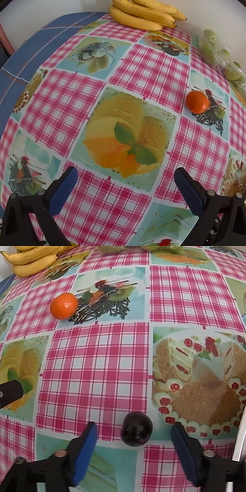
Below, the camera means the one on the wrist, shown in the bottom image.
Any idea how wide the dark plum at (137, 432) is, in inches? Format: JSON -> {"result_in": 0.9}
What's the spatial distance between the dark plum at (137, 432) and the loose orange at (64, 306), in inches? Format: JSON -> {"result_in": 6.2}
depth from camera for the loose orange at (64, 306)
Answer in inches. Format: JSON -> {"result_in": 5.6}
